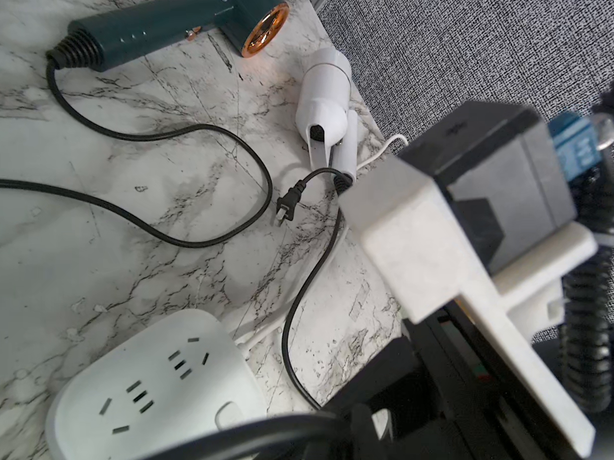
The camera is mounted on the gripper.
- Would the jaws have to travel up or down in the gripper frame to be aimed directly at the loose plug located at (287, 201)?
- Down
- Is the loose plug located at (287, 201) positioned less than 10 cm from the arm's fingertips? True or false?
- False
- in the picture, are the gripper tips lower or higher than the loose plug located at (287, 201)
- Lower
